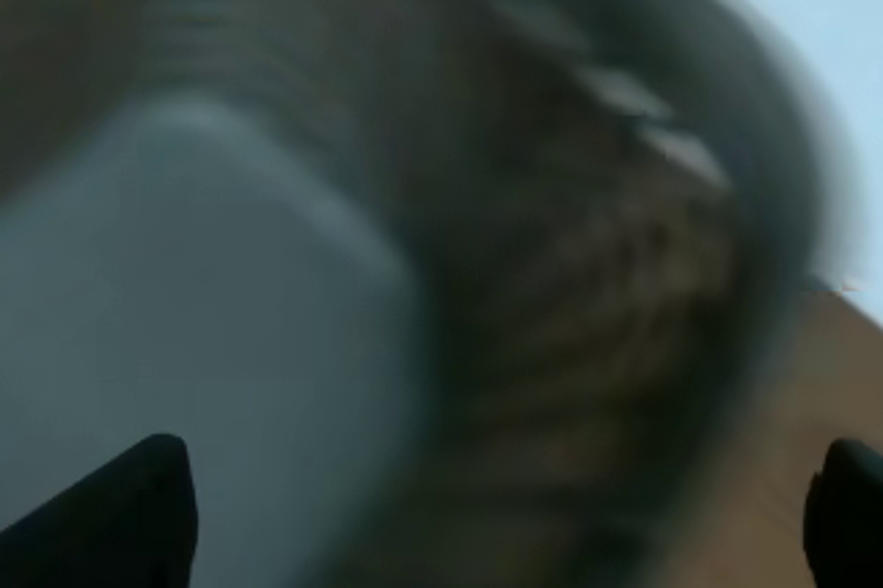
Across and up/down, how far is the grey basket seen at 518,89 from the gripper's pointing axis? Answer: Right by 0.8 centimeters, then down by 5.1 centimeters.
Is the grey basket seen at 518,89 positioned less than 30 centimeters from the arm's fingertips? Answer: Yes.
